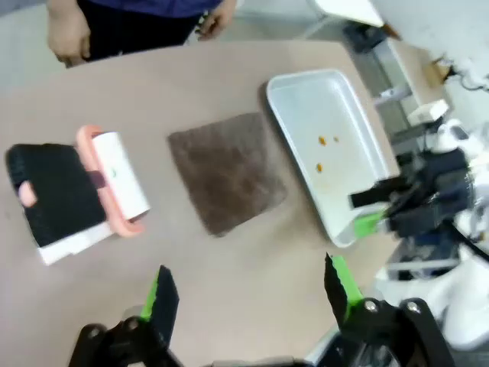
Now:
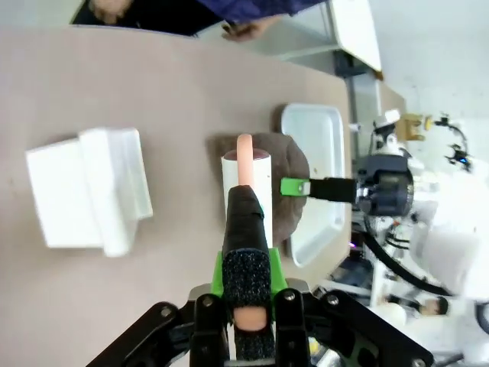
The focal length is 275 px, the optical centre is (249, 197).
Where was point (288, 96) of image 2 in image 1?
[273, 71]
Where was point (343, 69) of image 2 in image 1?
[360, 44]
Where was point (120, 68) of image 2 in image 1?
[78, 98]
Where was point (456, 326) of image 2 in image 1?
out of view
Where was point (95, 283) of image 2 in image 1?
[96, 295]
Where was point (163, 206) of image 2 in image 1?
[151, 209]
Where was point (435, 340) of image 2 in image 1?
out of view
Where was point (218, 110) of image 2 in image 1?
[189, 105]
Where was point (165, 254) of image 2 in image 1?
[166, 257]
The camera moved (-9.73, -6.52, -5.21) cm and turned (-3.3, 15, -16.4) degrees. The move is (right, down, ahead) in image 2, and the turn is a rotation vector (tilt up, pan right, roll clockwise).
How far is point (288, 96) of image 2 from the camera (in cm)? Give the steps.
In image 1: (273, 71)
Lens distortion: too large to triangulate
Estimated depth ~ 58.0 cm
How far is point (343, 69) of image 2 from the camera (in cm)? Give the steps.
In image 1: (360, 44)
Lens distortion: too large to triangulate
Estimated depth ~ 350.4 cm
